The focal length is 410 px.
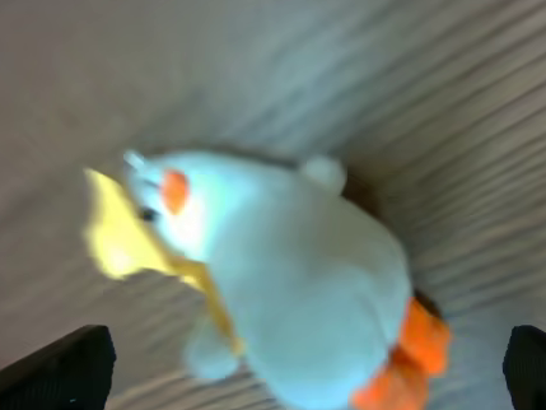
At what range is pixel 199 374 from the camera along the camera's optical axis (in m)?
0.219

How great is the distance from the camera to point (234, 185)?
17.1cm

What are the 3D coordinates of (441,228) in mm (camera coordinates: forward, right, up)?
(187, 78, -11)

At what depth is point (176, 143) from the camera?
0.652 ft

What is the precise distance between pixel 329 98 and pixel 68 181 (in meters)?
0.135

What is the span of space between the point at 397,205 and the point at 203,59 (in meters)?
0.112

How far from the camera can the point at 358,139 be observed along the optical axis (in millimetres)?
185

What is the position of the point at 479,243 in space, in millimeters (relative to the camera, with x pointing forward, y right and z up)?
(186, 96, -18)

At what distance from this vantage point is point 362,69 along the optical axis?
179 millimetres

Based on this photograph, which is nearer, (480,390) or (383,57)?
(383,57)

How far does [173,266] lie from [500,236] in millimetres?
148

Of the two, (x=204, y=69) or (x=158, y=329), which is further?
(x=158, y=329)

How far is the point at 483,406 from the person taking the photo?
0.202 meters

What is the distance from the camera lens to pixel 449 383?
20.2 cm

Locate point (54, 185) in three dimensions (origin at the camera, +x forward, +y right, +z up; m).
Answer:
(0.213, -0.109, 0.010)

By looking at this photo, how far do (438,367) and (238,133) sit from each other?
142mm

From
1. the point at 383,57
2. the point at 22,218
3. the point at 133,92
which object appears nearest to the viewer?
the point at 383,57

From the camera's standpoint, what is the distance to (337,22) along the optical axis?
0.579ft

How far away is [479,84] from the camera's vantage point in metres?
0.172

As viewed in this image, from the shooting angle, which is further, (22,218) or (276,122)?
(22,218)

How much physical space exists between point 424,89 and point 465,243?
73 mm

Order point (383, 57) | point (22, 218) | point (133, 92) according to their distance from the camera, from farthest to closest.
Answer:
point (22, 218)
point (133, 92)
point (383, 57)

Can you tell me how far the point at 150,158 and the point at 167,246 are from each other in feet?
0.162
